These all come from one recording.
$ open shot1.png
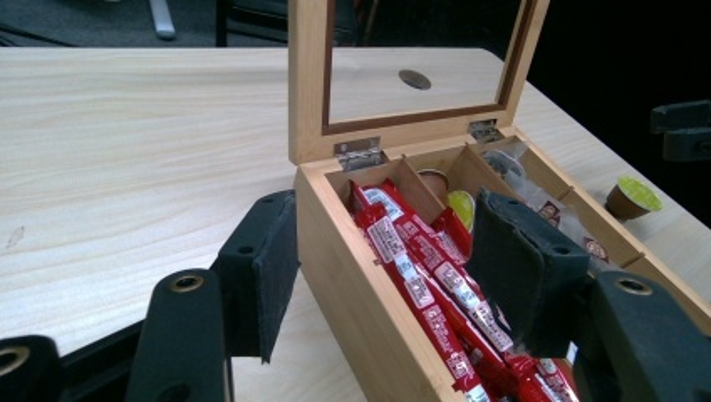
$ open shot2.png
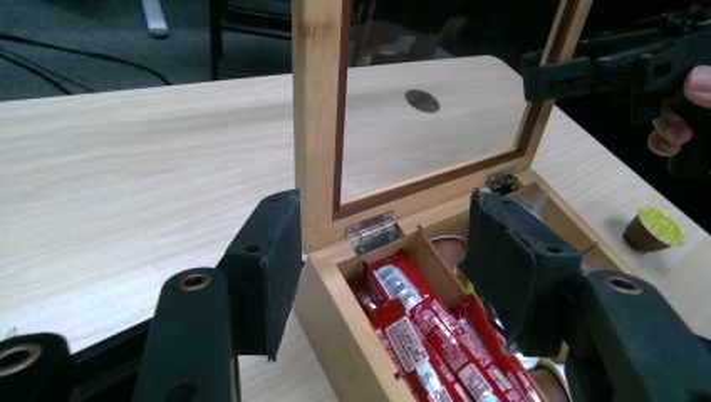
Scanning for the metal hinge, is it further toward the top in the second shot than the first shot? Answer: No
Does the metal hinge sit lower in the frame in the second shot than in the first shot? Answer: Yes
